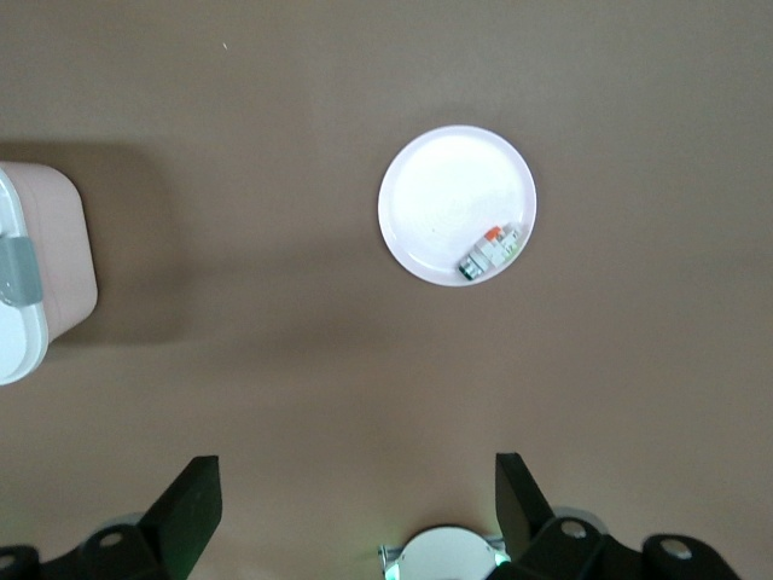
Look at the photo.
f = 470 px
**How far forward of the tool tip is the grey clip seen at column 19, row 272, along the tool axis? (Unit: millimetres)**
Around 279 millimetres to go.

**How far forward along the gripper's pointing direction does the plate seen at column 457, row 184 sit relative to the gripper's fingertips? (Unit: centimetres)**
Around 41.5 centimetres forward.

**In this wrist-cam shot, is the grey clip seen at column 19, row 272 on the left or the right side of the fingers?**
The grey clip seen at column 19, row 272? left.

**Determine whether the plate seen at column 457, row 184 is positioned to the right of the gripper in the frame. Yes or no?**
Yes

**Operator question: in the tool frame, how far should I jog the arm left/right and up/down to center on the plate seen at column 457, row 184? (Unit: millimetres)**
It's 96 millimetres right and 142 millimetres up.

